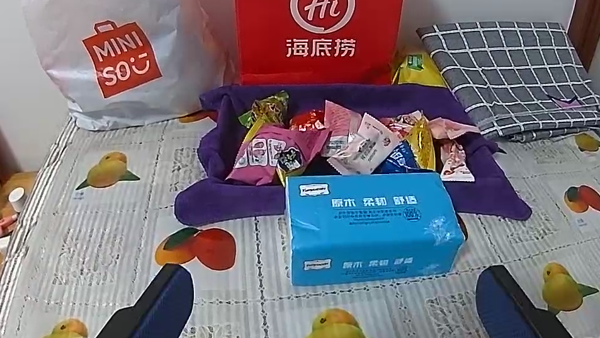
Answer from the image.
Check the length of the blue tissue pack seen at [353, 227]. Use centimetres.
It comes to about 15.1 cm.
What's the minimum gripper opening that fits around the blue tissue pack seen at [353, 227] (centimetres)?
9.9 cm, roughly.
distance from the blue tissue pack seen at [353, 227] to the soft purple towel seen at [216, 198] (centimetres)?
They're about 14.4 cm apart.
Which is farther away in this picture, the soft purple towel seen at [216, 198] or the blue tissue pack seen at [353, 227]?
The soft purple towel is farther.
